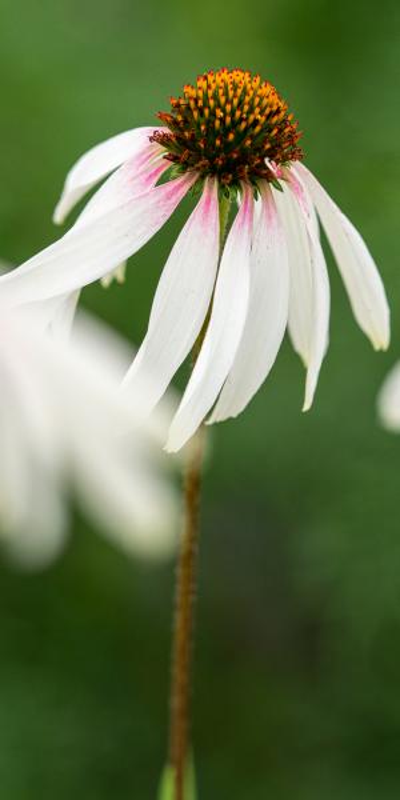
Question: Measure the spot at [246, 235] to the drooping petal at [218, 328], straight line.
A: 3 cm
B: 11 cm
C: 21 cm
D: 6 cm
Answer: A

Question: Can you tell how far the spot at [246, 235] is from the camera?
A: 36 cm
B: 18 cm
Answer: A

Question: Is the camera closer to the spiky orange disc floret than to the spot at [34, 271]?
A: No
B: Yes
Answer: A

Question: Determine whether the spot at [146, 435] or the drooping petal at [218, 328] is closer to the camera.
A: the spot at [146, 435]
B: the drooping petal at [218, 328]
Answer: A

